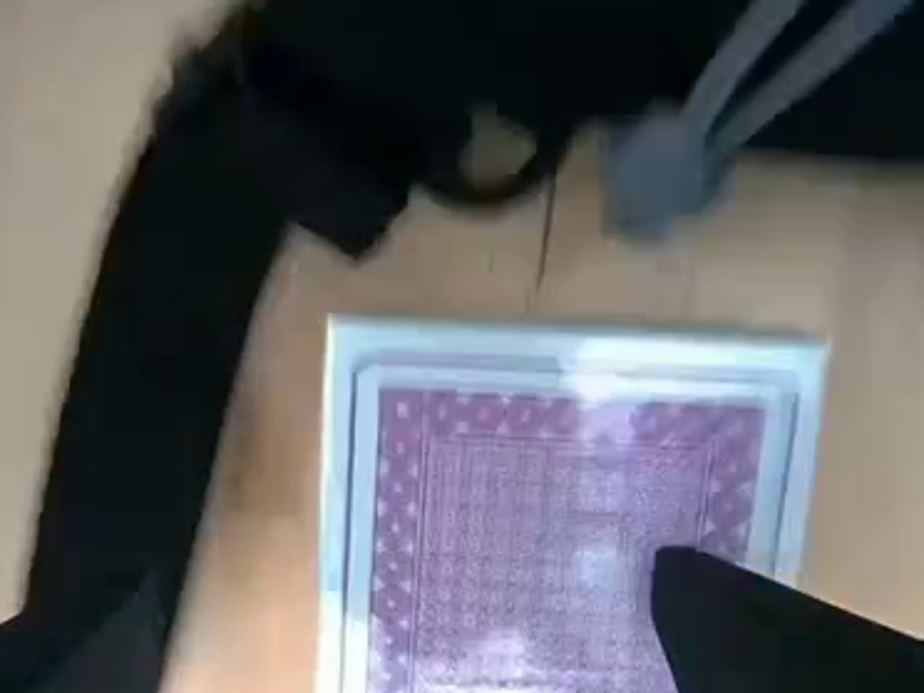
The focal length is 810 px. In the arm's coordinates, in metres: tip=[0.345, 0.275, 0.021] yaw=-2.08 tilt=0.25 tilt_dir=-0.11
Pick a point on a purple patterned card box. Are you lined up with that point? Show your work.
Purple patterned card box: at (550, 502)
Going straight down, the gripper lands at: (420, 559)
Error right in the image ≈ 0.019 m
Error up in the image ≈ 0.009 m
Image right, in the arm's axes = (cos(yaw), sin(yaw)) = (cos(-2.08), sin(-2.08)) = (-0.487, -0.873)
Image up, in the arm's axes = (-sin(yaw), cos(yaw)) = (0.873, -0.487)
Move = error right * image right + error up * image up = 0.019 * (-0.487, -0.873) + 0.009 * (0.873, -0.487) = (-0.001, -0.021) m
Goal = tip + move = (0.345, 0.275) + (-0.001, -0.021) = (0.344, 0.254) m
Distance to move = sqrt((-0.001)^2 + (-0.021)^2) = 0.021 m
Lined up (within 0.02 m)? 0.021 >= 0.02, so no
